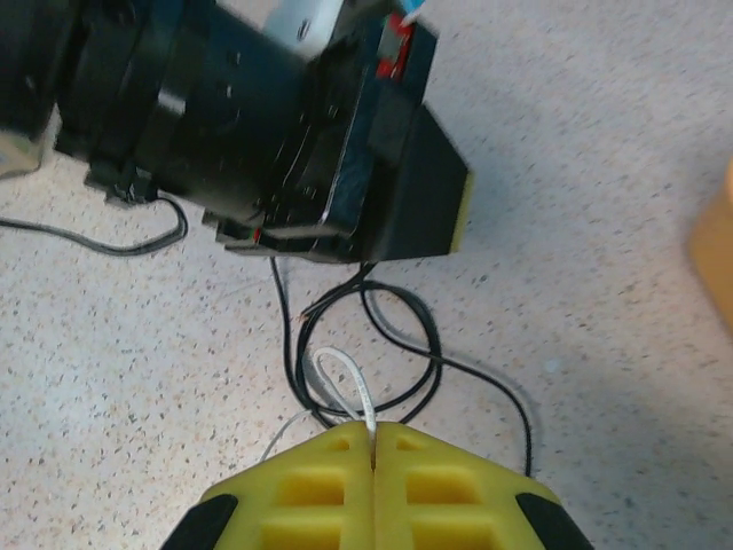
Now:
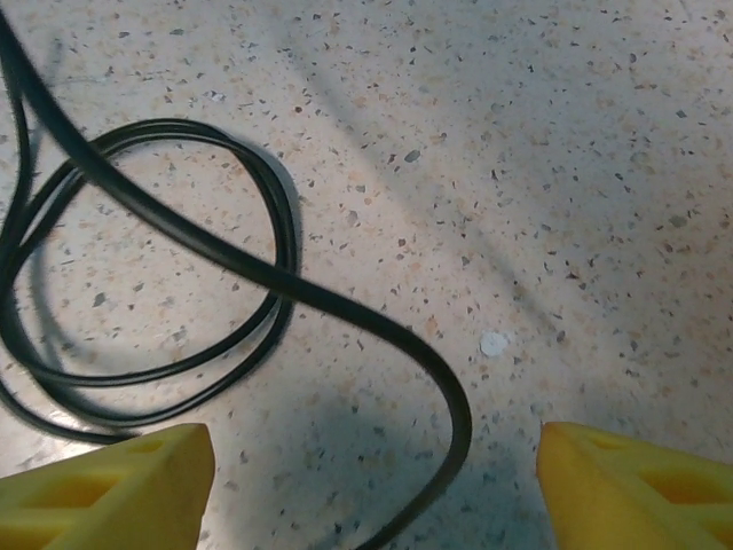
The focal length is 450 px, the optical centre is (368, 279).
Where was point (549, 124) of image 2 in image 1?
[550, 249]
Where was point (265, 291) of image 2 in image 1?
[427, 359]
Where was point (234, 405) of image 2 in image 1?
[424, 419]
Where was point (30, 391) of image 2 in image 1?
[318, 429]
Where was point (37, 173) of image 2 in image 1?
[291, 319]
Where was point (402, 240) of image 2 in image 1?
[490, 322]
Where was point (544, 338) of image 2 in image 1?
[576, 359]
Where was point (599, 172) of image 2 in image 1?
[583, 269]
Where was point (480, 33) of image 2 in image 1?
[502, 208]
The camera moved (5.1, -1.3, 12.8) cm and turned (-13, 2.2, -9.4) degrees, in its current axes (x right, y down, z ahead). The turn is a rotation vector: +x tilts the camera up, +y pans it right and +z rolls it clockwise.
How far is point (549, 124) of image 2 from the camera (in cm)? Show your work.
Same point in image 1: (550, 249)
Lens distortion: small
Corrected for the turn = (550, 249) rotated by (13, -2.2, 9.4) degrees = (547, 175)
Disparity in y = 175 - 124 = 51 px
Pixels from centre = 175 - 279 = -104 px
Depth = (focal length * move down - pixels from centre * move ahead) / disparity = (450 * (-1.3) - (-104) * 12.8) / 51 = (-585 - (-1331.2)) / 51 = 746.2 / 51 = 14.6 cm
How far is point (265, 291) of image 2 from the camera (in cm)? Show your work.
Same point in image 1: (427, 359)
Lens distortion: small
Corrected for the turn = (427, 359) rotated by (13, -2.2, 9.4) degrees = (403, 263)
Disparity in x = 403 - 265 = 138 px
Pixels from centre = 403 - 368 = 35 px
Depth = (focal length * move right - pixels from centre * move ahead) / disparity = (450 * 5.1 - 35 * 12.8) / 138 = (2295 - 448) / 138 = 1847 / 138 = 13.4 cm
